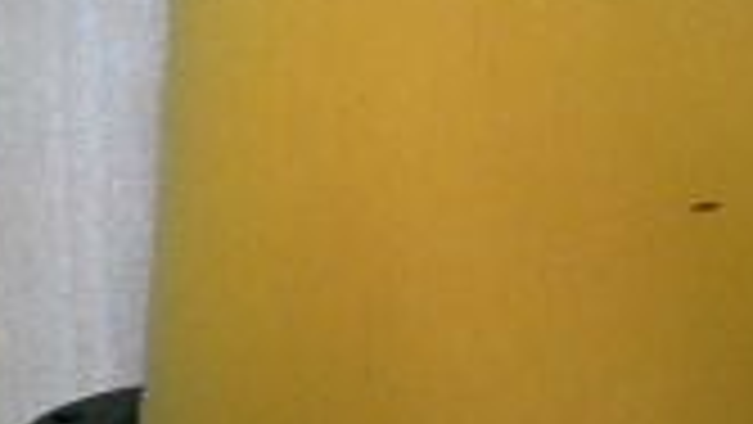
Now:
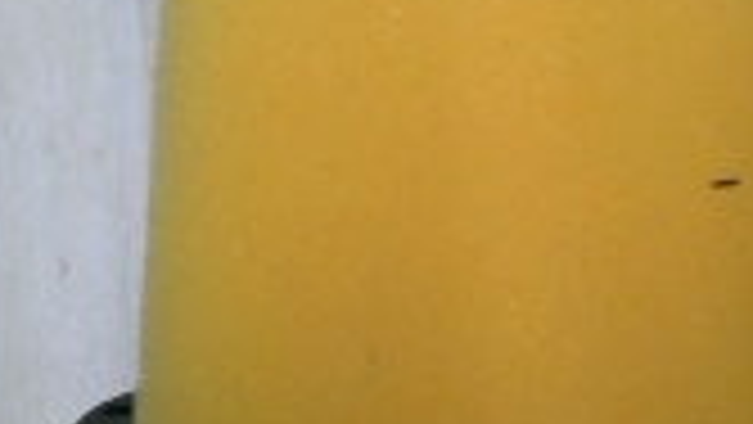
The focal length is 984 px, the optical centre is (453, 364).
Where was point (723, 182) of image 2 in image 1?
moved
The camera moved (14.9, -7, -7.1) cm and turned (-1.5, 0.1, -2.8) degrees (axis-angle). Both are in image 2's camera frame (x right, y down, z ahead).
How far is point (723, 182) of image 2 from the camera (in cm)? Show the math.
Same point in image 1: it moved, so can't triangulate
Depth ≈ 6.2 cm
